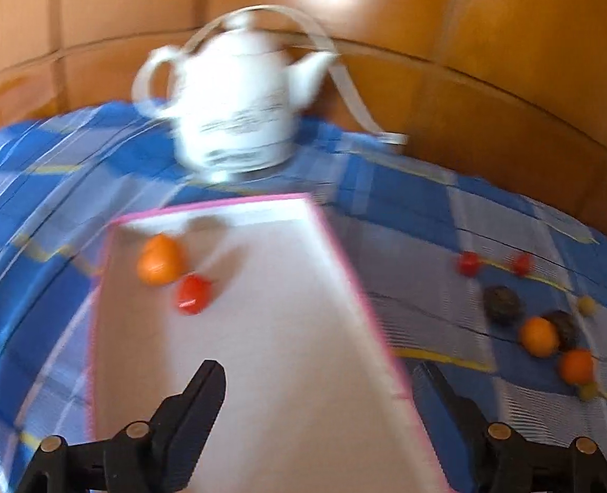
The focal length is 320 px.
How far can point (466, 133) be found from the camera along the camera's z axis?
0.47 metres

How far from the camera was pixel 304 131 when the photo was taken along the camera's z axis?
50.6cm

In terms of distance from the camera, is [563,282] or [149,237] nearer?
[149,237]

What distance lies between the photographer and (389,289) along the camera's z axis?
27.7 centimetres

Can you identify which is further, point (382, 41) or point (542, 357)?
point (382, 41)

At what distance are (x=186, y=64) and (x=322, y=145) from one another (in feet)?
0.78

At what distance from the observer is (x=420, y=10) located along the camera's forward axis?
0.36 metres

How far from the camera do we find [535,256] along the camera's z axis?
36.2 centimetres

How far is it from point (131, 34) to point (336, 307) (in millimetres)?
611

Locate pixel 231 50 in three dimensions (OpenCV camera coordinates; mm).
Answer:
(-81, -219, 304)

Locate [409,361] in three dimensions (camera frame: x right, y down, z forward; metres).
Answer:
(0.080, 0.086, 0.224)

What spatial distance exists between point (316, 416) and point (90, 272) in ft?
0.76

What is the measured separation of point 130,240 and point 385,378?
0.823 ft

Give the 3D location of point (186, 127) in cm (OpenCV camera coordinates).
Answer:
(-13.7, -14.1, 34.4)

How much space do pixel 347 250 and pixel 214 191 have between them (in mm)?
169

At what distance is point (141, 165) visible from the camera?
38.5 centimetres

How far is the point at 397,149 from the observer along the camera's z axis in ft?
1.65

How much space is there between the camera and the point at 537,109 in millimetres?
404

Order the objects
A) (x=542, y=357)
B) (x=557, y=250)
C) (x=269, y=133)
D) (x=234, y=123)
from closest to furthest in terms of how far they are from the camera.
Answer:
(x=542, y=357) < (x=234, y=123) < (x=269, y=133) < (x=557, y=250)

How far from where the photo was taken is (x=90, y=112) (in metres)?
0.54

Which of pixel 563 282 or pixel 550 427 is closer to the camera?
pixel 550 427

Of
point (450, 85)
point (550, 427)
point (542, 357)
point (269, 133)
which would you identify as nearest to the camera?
point (550, 427)

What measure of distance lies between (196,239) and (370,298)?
0.17 m
